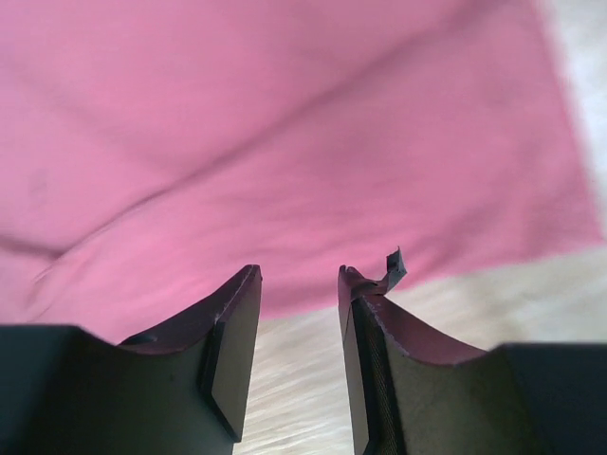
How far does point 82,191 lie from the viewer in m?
0.31

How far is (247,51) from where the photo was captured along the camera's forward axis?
8.84 inches

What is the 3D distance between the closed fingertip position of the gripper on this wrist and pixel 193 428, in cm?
8.5

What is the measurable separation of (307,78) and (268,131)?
0.04 m

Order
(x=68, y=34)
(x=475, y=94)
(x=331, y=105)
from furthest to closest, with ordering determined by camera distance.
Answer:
(x=68, y=34), (x=331, y=105), (x=475, y=94)

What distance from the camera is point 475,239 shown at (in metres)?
0.23

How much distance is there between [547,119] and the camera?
192 mm

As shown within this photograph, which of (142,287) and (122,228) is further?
(142,287)

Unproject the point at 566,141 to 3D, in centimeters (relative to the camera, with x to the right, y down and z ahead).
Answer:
(13.8, -4.5, 19.3)

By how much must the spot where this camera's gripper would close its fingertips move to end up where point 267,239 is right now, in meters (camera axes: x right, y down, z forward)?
(-0.024, -0.009, 0.124)

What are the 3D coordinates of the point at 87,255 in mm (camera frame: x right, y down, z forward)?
(-200, 26, 339)

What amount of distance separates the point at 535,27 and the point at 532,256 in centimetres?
12.5

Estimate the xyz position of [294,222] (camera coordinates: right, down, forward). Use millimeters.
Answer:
(-7, -3, 262)

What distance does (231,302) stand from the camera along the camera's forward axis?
99 millimetres

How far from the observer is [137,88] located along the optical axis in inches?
10.10

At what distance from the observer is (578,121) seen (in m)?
0.19

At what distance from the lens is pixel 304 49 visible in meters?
0.21

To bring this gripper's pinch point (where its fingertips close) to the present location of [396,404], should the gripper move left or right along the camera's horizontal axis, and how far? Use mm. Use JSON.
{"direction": "right", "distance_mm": 17}

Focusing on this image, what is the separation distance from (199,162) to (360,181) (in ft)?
0.38

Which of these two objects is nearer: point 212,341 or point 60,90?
point 212,341

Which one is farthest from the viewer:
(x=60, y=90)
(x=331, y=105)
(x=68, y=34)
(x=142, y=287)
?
(x=142, y=287)

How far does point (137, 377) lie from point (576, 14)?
0.23 meters

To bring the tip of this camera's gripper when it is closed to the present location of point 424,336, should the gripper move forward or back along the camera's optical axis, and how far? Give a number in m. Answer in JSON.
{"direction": "back", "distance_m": 0.072}

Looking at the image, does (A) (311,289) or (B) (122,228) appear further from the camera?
(B) (122,228)

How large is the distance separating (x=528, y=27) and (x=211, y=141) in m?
0.19

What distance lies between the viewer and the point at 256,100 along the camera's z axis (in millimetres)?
235

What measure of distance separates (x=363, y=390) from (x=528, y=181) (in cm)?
17.5
